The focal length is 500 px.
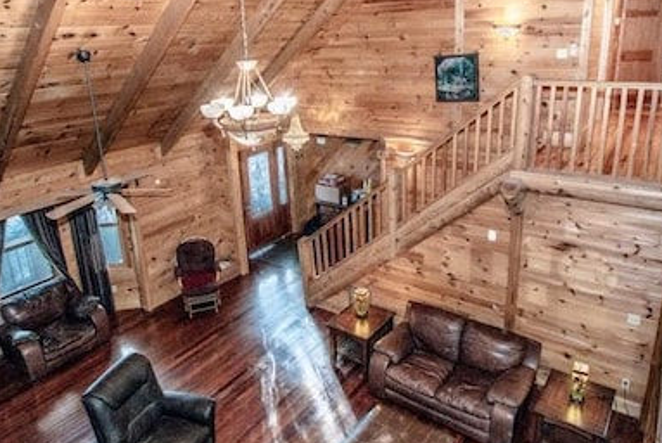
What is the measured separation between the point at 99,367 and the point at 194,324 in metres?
1.36

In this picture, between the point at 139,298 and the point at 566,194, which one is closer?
the point at 566,194

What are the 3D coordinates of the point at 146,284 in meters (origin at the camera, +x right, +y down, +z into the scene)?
(-2.88, 0.95, 7.84)

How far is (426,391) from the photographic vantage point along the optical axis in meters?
5.49

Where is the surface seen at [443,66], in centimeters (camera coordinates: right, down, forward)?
(155, -215, 667)

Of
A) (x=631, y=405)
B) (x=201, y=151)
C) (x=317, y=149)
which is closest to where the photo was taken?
(x=631, y=405)

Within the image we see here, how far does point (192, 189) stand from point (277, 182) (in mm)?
2469

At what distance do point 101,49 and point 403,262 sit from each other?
14.9 ft

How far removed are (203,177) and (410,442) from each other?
17.6 ft

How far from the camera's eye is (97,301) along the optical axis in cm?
719

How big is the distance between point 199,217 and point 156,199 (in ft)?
2.87

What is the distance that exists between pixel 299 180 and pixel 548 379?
6.70 metres

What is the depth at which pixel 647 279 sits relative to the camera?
16.9ft

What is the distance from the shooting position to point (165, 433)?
500 cm

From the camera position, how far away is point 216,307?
7.83m

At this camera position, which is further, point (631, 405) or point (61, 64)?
point (631, 405)

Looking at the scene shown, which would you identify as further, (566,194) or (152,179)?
(152,179)

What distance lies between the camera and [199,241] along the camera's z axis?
811 centimetres

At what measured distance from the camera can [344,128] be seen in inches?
322

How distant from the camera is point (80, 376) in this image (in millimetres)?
6632

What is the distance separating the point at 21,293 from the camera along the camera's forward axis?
283 inches

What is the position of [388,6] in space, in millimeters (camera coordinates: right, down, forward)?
(823, -3125, 6908)

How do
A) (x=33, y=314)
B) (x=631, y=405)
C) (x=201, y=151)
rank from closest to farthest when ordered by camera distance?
(x=631, y=405) < (x=33, y=314) < (x=201, y=151)
